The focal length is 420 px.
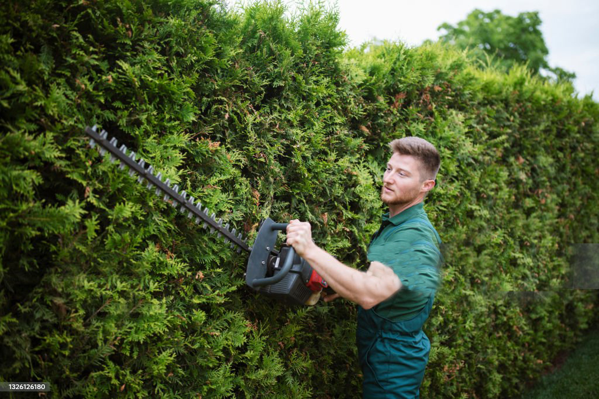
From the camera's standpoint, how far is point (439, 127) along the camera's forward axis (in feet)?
12.6

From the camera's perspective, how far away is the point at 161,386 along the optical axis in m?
2.04

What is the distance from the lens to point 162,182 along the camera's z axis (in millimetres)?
1937

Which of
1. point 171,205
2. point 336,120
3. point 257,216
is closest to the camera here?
point 171,205

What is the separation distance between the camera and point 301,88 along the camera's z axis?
2.73 m

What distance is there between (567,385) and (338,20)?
515cm

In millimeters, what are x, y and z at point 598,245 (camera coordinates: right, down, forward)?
(4787, 736, 6688)

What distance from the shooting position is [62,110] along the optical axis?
175 centimetres

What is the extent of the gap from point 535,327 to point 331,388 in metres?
3.59

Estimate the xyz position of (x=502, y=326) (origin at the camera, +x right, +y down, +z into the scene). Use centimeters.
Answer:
(231, 144, 474)

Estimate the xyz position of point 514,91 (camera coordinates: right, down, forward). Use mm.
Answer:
(2510, -1260, 4871)

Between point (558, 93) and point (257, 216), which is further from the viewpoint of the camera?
point (558, 93)

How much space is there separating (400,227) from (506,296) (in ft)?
10.2

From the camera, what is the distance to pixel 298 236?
206cm

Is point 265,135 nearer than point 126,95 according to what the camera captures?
No

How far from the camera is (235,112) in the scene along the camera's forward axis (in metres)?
2.45

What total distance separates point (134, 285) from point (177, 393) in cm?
62

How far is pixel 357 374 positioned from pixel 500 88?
3545 millimetres

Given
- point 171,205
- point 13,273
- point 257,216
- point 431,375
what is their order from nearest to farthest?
point 13,273 < point 171,205 < point 257,216 < point 431,375

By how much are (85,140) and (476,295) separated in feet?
12.7

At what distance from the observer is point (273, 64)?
2.62 metres

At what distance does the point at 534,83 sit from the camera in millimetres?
5359

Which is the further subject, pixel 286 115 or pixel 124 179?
pixel 286 115
